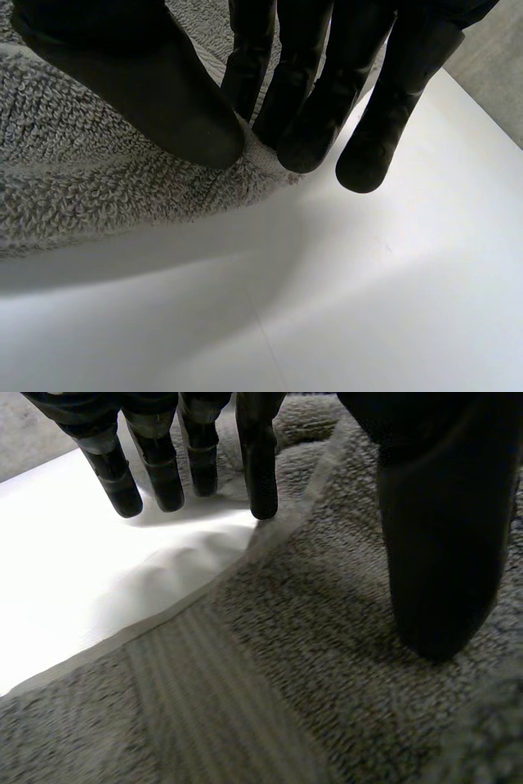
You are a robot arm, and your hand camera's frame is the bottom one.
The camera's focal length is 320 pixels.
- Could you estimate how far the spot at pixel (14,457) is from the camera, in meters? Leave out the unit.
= 0.560
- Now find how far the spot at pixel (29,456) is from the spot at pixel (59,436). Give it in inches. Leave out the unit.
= 2.7
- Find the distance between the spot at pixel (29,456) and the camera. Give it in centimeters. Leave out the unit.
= 57.7
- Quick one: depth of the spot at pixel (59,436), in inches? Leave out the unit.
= 23.9
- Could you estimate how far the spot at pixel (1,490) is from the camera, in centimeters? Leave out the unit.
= 49.7
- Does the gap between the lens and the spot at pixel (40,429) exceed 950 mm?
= No.
